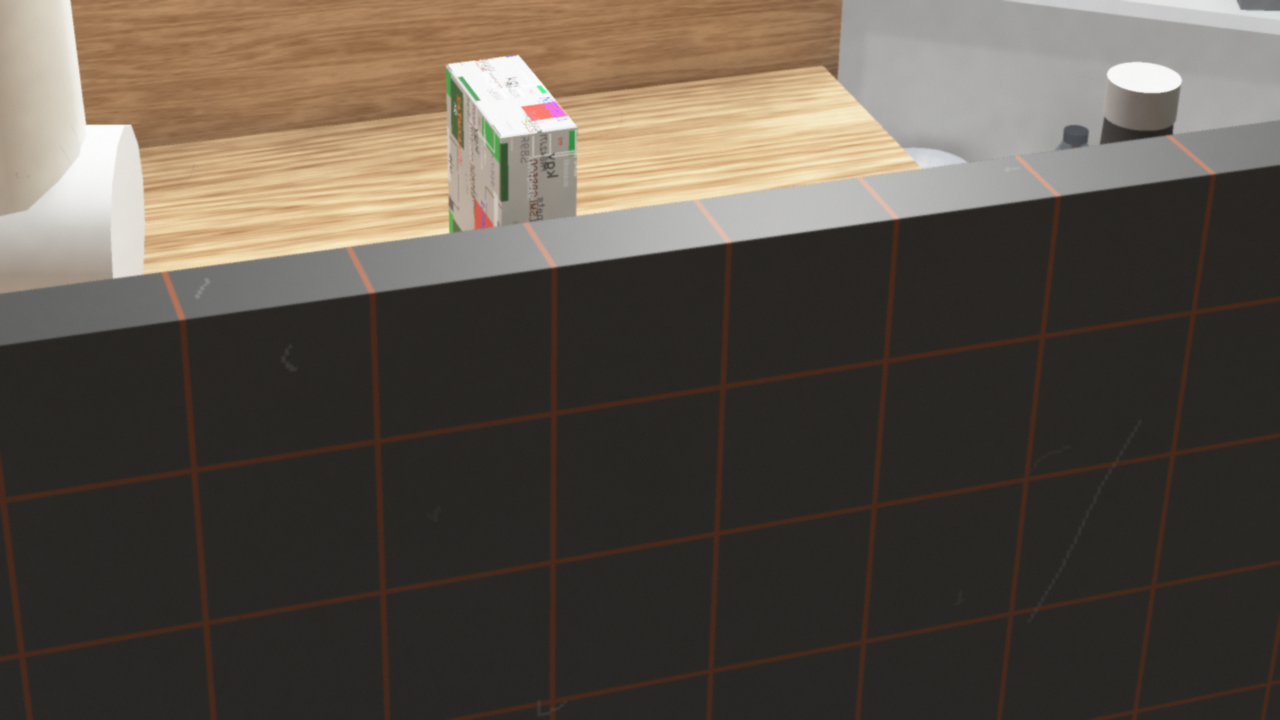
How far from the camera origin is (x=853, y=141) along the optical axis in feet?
5.617

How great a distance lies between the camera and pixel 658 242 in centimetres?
52.5

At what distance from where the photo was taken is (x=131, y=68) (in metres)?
1.652

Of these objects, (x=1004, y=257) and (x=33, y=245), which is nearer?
(x=1004, y=257)

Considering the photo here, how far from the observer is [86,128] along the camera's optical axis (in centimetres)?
120.3

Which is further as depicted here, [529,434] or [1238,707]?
[1238,707]

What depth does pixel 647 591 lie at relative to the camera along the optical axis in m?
0.563

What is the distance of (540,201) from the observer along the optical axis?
133.2cm

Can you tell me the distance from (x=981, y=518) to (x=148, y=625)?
0.608ft

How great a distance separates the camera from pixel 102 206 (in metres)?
1.175

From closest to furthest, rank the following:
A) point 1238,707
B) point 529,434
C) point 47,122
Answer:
1. point 529,434
2. point 1238,707
3. point 47,122

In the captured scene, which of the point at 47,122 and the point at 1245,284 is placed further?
the point at 47,122

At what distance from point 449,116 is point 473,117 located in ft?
0.154

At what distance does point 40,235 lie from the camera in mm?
1174

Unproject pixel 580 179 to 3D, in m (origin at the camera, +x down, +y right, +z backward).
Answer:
(-0.114, -0.038, -1.656)

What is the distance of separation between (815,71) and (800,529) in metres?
1.265

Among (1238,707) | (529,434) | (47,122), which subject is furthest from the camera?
(47,122)

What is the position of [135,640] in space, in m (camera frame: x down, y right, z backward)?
(0.056, -0.102, -0.526)

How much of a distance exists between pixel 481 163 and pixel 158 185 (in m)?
0.363

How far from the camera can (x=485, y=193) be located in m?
1.349

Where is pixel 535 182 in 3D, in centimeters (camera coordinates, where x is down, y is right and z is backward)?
(-9.0, -5.3, -132.5)

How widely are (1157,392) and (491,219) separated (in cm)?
79.1

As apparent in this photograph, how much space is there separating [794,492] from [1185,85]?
8.770 ft
